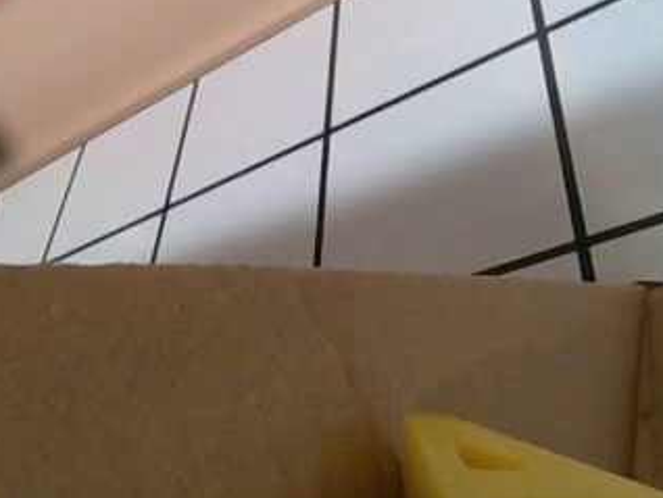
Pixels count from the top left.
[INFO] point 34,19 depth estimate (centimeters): 49.1
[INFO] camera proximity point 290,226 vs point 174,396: point 174,396
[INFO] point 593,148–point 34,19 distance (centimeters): 36.7
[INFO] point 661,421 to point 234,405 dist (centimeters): 11.2
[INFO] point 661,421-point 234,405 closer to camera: point 234,405
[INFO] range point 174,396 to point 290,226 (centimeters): 27.3
